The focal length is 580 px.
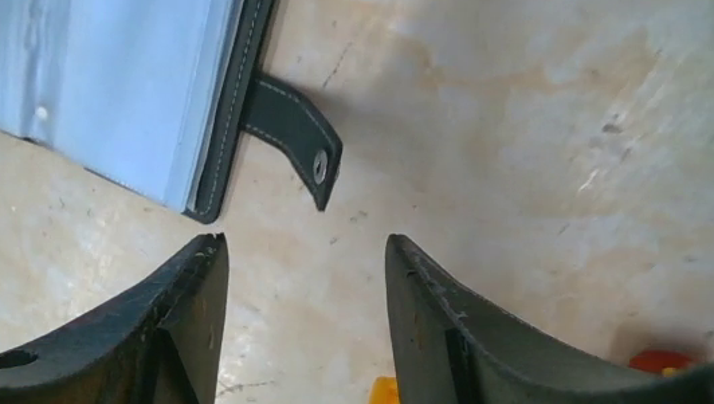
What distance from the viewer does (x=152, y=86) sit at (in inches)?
7.63

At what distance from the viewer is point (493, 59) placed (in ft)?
0.56

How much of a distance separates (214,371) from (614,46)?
5.28 inches

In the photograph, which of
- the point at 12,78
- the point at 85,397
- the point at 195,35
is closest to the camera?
the point at 85,397

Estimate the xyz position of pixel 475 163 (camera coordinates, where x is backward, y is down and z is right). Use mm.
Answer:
(-184, -12, 37)

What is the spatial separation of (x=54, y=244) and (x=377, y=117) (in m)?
0.16

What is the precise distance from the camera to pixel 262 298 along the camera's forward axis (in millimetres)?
226

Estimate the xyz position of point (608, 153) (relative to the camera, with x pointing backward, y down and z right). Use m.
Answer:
(-0.173, -0.014, 0.073)

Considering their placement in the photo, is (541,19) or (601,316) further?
(601,316)

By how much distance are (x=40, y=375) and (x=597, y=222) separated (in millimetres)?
161

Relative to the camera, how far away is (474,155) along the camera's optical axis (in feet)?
0.60

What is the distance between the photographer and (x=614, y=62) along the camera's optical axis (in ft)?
0.53

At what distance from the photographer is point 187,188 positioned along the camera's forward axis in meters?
0.20

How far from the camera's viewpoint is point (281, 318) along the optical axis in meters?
0.23

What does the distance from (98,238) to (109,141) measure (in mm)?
50

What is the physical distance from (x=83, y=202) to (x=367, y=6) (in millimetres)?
142

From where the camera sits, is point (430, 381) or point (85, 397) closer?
point (85, 397)

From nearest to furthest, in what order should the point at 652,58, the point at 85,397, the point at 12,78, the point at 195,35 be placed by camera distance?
1. the point at 85,397
2. the point at 652,58
3. the point at 195,35
4. the point at 12,78

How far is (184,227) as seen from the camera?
0.22 meters

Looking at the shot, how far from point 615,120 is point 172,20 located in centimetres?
13.9

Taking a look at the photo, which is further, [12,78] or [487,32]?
[12,78]

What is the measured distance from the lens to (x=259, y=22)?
0.578 ft

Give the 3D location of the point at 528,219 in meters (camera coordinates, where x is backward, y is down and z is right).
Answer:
(-0.187, 0.005, 0.053)
